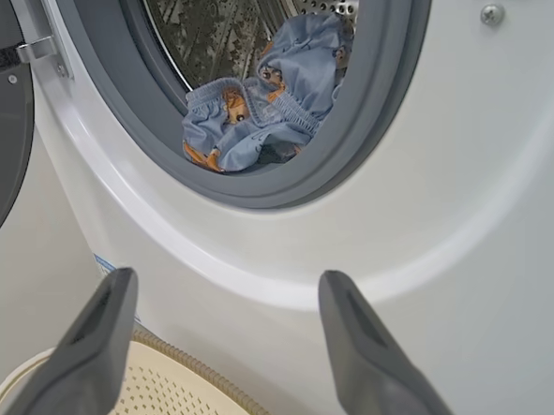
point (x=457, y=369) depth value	10.0 in
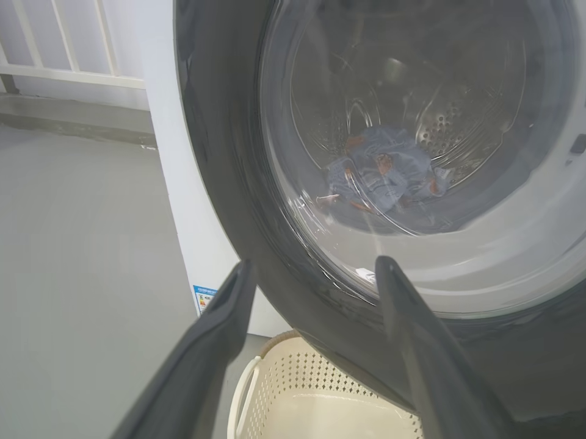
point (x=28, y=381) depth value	18.4 in
